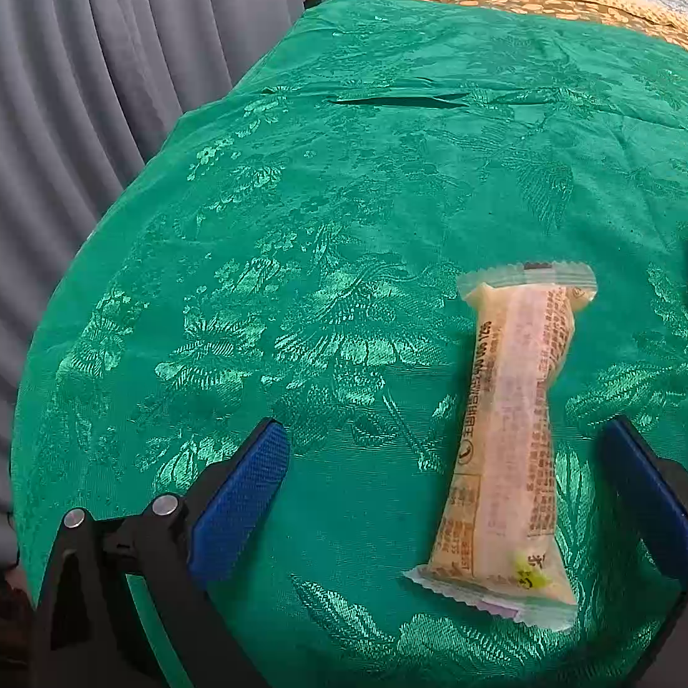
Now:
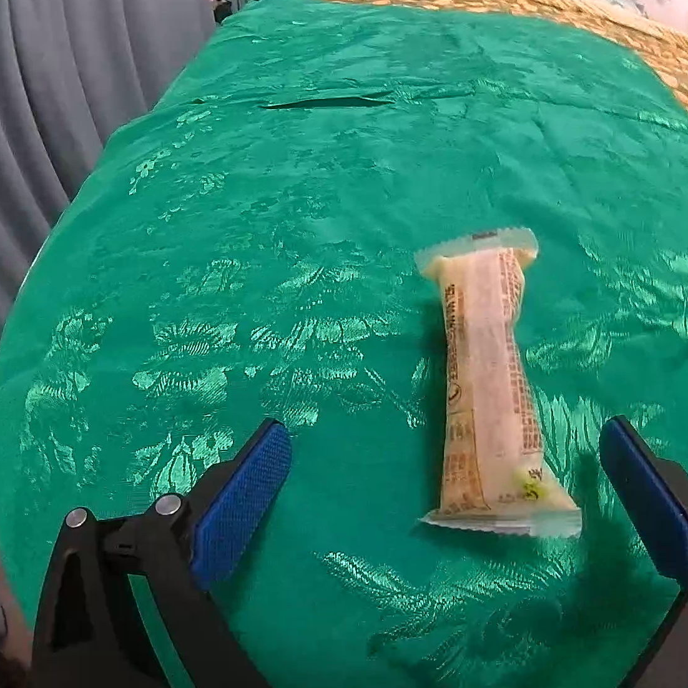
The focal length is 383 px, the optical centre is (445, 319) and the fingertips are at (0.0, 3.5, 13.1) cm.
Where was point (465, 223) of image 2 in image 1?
[525, 245]
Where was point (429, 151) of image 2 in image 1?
[498, 160]
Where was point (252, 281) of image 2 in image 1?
[288, 284]
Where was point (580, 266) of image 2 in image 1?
[646, 307]
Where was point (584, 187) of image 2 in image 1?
[662, 215]
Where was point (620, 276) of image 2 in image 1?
out of view
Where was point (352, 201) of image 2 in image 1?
[406, 209]
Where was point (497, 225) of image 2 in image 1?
[558, 252]
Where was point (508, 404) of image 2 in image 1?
[522, 478]
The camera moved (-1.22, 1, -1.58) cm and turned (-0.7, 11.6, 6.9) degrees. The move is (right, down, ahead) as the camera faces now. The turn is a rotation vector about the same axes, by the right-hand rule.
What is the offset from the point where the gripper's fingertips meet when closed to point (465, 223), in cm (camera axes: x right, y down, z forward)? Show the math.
In image 1: (525, 245)
Lens distortion: small
Corrected for the turn = (525, 245) rotated by (0.7, -11.6, -6.9) degrees = (437, 237)
Parallax in x = 437 − 465 = -28 px
Pixels from centre = 437 − 445 = -8 px
Depth = (focal length × move right − pixels from centre × move ahead) ÷ parallax = (383 × (-1.22) − (-8) × (-1.58)) ÷ (-28) = (-467.26 − 12.64) ÷ (-28) = -479.9 ÷ (-28) = 17.1 cm
Right of the camera = (x − centre x) × depth ÷ focal length = (465 − 445) × 17.1 ÷ 383 = 0.9 cm
Down from the camera = (y − centre y) × depth ÷ focal length = (223 − 319) × 17.1 ÷ 383 = -4.3 cm
Offset = (right, down, depth) − fingertips = (0.9, -4.3, 17.1) − (0.0, 3.5, 13.1) = (0.9, -7.8, 4.0) cm
Between the fingers? no
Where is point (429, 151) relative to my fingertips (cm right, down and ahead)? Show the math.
In image 1: (498, 160)
Lens distortion: too large to triangulate
Estimated depth ≈ 21.3 cm
Right of the camera ≈ -1.0 cm
Down from the camera ≈ -10.0 cm
Offset = (right, down, depth) − fingertips = (-1.0, -10.0, 21.3) − (0.0, 3.5, 13.1) = (-1.0, -13.5, 8.2) cm
Between the fingers? no
